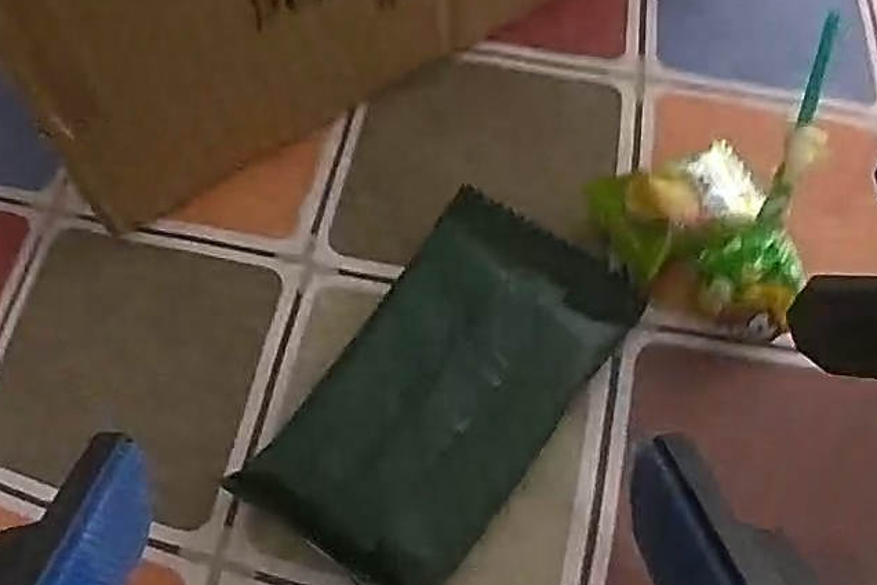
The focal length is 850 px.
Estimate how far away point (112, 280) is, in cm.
20.7
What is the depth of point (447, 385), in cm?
17.4
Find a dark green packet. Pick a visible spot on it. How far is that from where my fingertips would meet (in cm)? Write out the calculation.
Where the fingertips would meet: at (387, 449), depth ≈ 13.1 cm
Dark green packet: at (435, 413), depth ≈ 17.1 cm
Forward = object depth - fingertip depth = 17.1 - 13.1 = 4.0 cm
Right of the fingertips ≈ 1.0 cm
Down from the fingertips ≈ 0.3 cm
Total distance = √(forward² + right² + down²) = √(4.0² + 1.0² + 0.3²) = 4.1 cm
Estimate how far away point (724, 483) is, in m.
0.17
